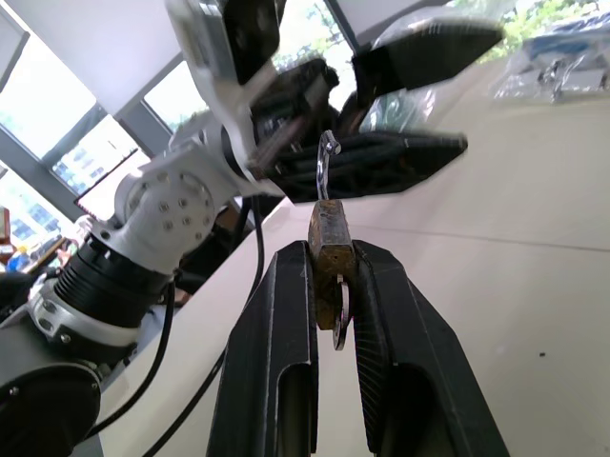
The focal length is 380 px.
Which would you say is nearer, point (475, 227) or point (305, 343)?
point (305, 343)

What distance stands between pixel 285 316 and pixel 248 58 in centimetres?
12.3

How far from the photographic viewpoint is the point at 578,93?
0.384 m

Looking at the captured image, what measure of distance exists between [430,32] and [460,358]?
14.4cm

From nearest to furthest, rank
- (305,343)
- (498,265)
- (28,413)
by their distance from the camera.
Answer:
1. (305,343)
2. (28,413)
3. (498,265)

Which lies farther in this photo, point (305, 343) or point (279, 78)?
point (279, 78)

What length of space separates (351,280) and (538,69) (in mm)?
484

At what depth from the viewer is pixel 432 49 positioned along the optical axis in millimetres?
162

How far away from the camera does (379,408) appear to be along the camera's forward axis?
6.3 centimetres

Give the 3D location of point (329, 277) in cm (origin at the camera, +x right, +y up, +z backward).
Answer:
(0.7, -1.1, -8.6)

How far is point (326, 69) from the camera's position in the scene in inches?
6.75

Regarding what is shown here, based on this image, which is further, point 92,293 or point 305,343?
point 92,293

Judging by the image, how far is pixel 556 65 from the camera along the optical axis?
0.414 metres

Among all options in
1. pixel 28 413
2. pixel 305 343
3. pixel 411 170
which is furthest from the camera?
pixel 28 413

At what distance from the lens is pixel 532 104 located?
0.426m

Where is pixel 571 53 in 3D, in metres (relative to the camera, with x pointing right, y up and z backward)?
(0.296, 0.193, -0.405)

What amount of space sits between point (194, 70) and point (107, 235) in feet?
0.365

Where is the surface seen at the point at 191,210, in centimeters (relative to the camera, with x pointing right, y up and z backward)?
(-6.3, 1.1, -21.6)

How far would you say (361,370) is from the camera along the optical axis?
71 millimetres

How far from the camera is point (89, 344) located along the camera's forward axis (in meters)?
0.215

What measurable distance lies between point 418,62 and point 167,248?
0.165 m

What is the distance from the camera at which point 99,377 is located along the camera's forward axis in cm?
22.2
